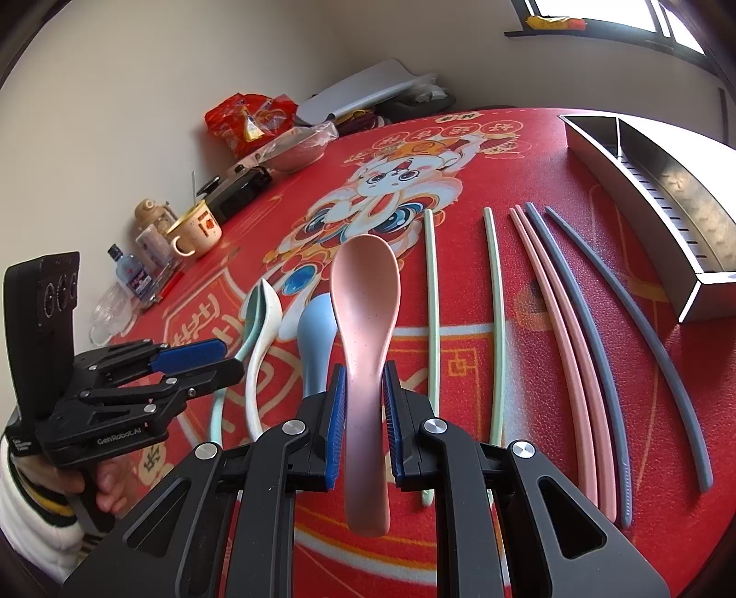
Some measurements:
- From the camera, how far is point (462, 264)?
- 18.8 cm
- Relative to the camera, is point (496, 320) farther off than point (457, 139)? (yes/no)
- no
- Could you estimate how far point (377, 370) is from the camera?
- 11.9 cm
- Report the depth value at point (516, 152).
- 27.0 cm
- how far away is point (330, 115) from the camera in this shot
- 76.2 cm
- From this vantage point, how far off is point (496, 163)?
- 26.7 cm
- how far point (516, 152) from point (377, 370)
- 31.8 cm
